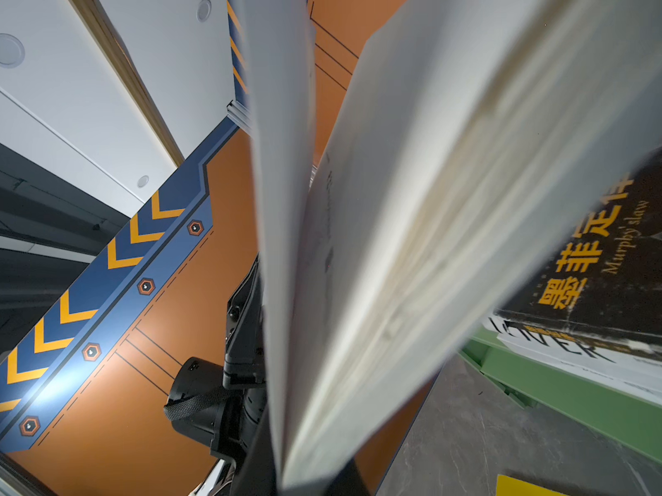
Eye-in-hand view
estimated 3D distance, point (121, 123) to point (160, 375): 1929 mm
distance point (130, 363) to point (611, 212): 911 mm
range to point (160, 375): 693 mm
camera-nearest of point (346, 56) and point (121, 123): point (346, 56)
sensor-to-point (23, 475) distance: 582 mm
point (23, 475) distance from point (228, 155): 898 mm
point (130, 363) z distance from camera: 677 mm
camera range gap point (228, 155) over point (611, 212): 575 mm
